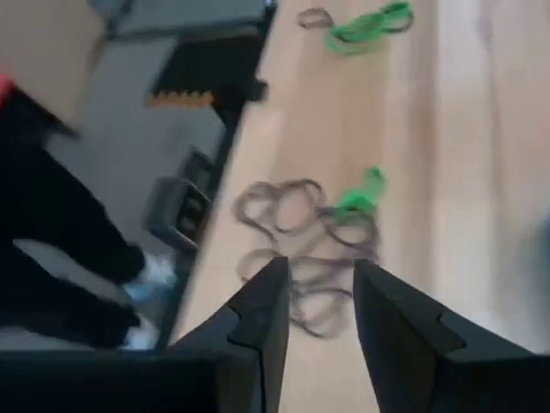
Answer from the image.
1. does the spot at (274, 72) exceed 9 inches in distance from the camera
yes
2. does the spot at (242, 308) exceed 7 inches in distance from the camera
no
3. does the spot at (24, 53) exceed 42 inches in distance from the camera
yes
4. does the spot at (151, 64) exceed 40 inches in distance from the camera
yes
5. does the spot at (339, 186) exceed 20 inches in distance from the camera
no
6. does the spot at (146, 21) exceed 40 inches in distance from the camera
yes
